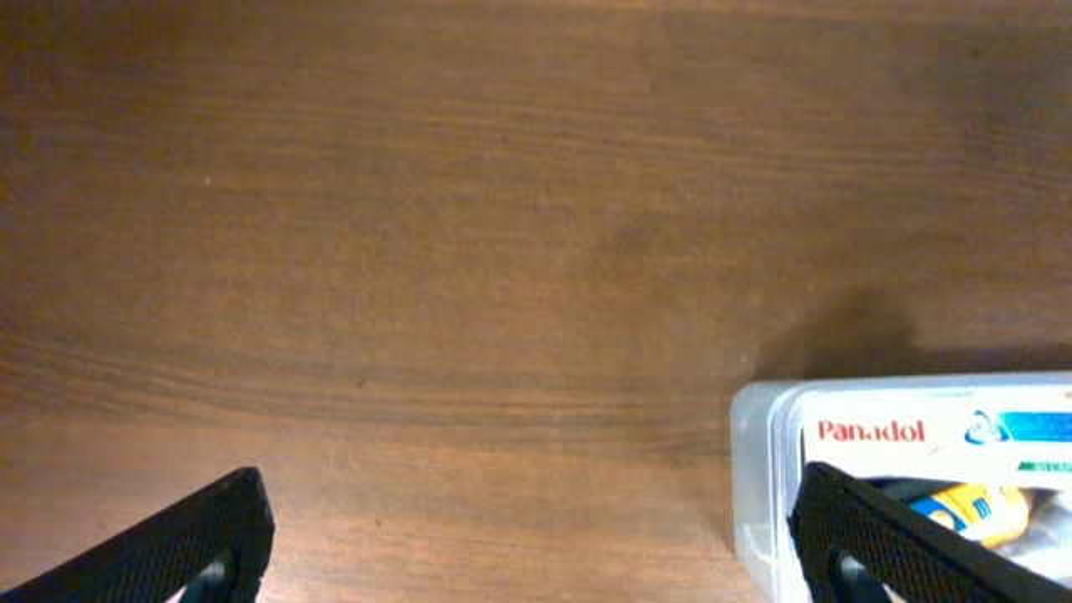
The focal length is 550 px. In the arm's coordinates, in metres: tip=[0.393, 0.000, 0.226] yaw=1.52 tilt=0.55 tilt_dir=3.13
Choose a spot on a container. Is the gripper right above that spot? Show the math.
Container: at (950, 429)
Spot straight below the gripper: (544, 394)
Error right in the picture ~ 0.203 m
Error up in the picture ~ -0.011 m
Picture right, in the arm's axes = (cos(yaw), sin(yaw)) = (cos(1.52), sin(1.52)) = (0.051, 0.999)
Picture up, in the arm's axes = (-sin(yaw), cos(yaw)) = (-0.999, 0.051)
Move = error right * picture right + error up * picture up = 0.203 * (0.051, 0.999) + (-0.011) * (-0.999, 0.051) = (0.021, 0.202) m
Target = tip + move = (0.393, 0.000) + (0.021, 0.202) = (0.414, 0.202) m
Length of the move = sqrt(0.021**2 + 0.202**2) = 0.203 m
Lined up (within 0.02 m)? 0.203 >= 0.02, so no
